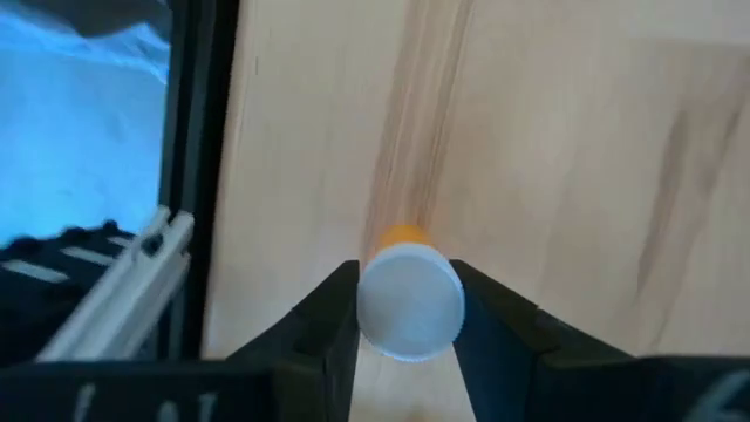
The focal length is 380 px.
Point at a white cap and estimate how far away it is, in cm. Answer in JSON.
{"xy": [410, 292], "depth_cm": 8.8}
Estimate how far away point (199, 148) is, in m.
0.17
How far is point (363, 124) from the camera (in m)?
0.16
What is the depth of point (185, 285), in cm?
17.8
